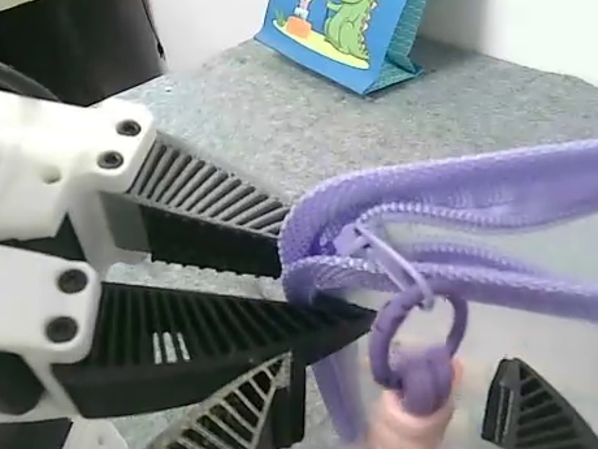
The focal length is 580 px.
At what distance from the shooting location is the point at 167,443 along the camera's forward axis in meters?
0.102

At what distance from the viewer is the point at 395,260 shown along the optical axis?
0.409ft

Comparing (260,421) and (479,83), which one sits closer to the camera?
(260,421)

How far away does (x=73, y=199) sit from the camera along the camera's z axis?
0.131m

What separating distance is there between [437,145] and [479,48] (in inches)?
7.48

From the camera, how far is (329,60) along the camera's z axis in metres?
0.611

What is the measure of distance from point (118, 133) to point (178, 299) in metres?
0.041

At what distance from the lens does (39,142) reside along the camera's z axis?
12.9 centimetres

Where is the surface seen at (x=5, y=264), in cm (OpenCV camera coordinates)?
(-5.5, 0.8, 11.8)

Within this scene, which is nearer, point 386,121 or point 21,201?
point 21,201

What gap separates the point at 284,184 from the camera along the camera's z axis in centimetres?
48.9

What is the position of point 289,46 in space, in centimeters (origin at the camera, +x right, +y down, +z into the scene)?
(-1.0, -19.3, 65.3)

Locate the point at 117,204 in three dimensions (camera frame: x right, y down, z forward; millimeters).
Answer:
(-41, -4, 138)

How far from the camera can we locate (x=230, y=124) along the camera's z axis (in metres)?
0.585

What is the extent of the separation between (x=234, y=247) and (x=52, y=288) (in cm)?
4.0

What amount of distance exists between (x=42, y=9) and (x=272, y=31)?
2.421 feet

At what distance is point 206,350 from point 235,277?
0.286 meters

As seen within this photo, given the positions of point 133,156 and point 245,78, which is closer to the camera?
point 133,156

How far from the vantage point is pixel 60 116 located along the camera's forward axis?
138 millimetres

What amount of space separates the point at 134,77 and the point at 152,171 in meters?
1.329

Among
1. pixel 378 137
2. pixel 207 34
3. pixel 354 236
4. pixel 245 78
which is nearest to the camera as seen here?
pixel 354 236

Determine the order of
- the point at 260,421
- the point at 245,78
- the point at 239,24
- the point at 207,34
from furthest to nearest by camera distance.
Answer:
the point at 207,34
the point at 239,24
the point at 245,78
the point at 260,421

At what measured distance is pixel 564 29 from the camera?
1.754 ft
